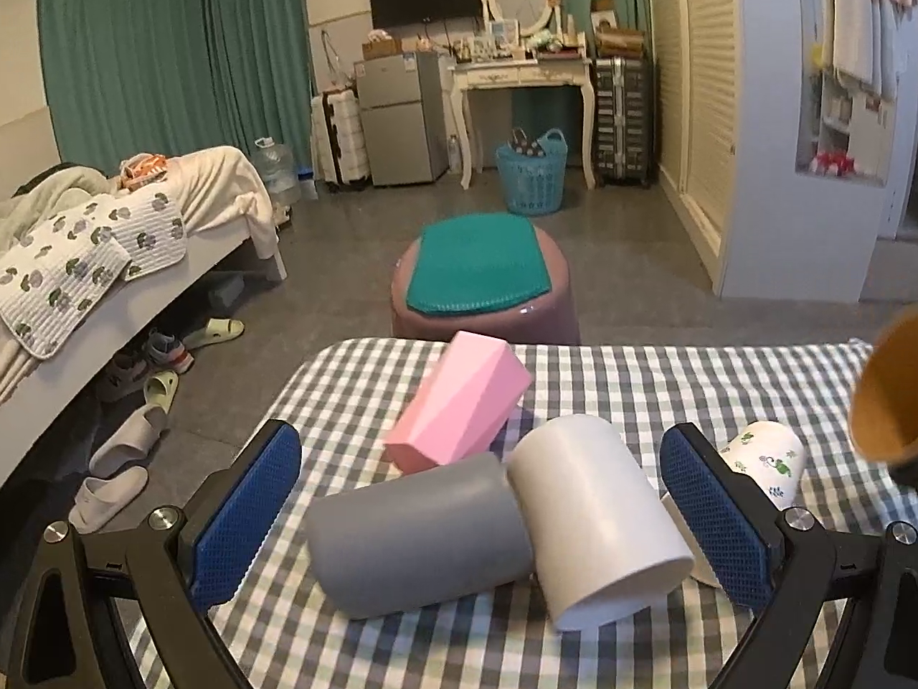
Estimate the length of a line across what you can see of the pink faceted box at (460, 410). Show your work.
Actual size ≈ 5.8 cm
Opposite edges: (420, 384), (497, 435)
Apparent size = √((497 − 420)² + (435 − 384)²) = 92 px
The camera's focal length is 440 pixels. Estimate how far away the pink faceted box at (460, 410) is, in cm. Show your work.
Distance from the camera = focal length × actual size ÷ apparent size = 440 × 5.8 ÷ 92 = 27.7 cm
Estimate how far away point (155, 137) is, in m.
2.321
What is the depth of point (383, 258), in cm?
179.3
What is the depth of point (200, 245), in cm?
123.2
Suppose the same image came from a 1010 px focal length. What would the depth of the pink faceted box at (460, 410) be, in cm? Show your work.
Distance from the camera = focal length × actual size ÷ apparent size = 1010 × 5.8 ÷ 92 = 63.7 cm
